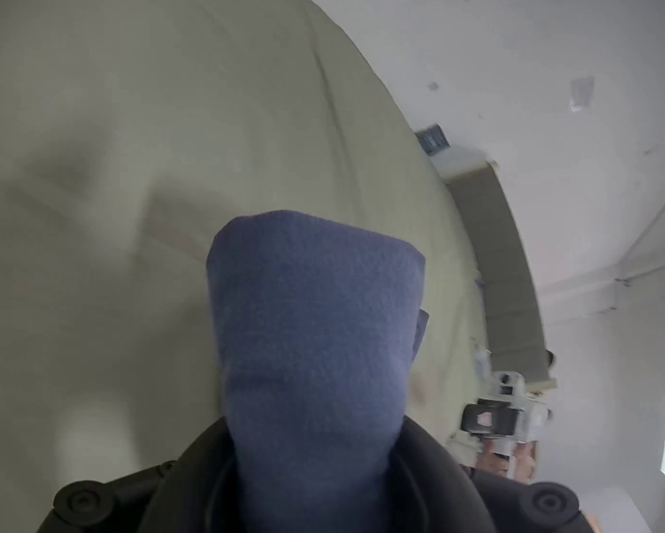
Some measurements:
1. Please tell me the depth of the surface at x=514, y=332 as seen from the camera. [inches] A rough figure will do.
41
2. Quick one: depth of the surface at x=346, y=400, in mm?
68
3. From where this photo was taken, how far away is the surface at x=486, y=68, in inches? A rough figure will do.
32
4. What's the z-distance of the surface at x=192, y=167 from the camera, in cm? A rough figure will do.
15
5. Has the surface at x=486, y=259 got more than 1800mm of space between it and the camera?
no
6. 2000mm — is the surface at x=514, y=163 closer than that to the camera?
yes
